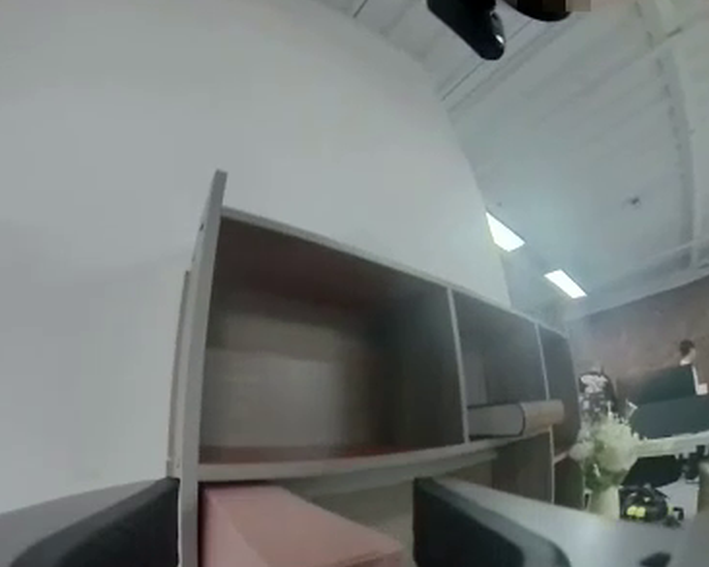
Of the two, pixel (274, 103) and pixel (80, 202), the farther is pixel (274, 103).
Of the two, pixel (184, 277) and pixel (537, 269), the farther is pixel (537, 269).
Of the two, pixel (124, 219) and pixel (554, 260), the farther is pixel (554, 260).
